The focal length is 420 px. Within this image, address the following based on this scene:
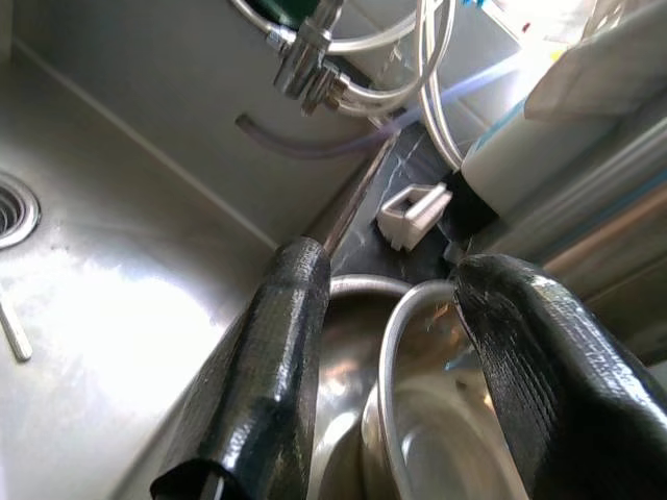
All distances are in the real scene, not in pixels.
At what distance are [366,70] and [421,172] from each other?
14.0cm

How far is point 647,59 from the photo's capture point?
0.881 feet

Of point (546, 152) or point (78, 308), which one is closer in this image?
point (546, 152)

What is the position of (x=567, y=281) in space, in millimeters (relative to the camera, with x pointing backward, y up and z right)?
(-251, -25, 140)

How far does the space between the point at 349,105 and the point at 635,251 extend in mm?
213

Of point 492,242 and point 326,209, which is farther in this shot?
point 326,209

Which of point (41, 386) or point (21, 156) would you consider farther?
point (21, 156)

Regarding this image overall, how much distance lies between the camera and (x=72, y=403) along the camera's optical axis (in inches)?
12.92

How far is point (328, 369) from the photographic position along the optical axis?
0.172 meters

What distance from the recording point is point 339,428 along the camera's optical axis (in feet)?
0.538

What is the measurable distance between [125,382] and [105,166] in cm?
25.9

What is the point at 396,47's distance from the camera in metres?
0.413

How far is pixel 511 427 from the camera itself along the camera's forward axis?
0.073m

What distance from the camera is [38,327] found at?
0.349m

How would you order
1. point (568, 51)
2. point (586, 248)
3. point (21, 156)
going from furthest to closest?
1. point (21, 156)
2. point (568, 51)
3. point (586, 248)

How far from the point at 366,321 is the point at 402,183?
0.184 m

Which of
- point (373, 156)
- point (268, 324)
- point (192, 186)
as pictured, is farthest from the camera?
point (192, 186)

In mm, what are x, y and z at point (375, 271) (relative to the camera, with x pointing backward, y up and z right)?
(-255, -18, 25)

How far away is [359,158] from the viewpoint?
44.1 centimetres

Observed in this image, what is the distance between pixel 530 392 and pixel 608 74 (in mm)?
294

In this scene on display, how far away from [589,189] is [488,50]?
22.2 cm

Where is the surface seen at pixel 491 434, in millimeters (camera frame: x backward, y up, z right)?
(-197, -92, 74)

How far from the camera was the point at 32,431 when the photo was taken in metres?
0.305
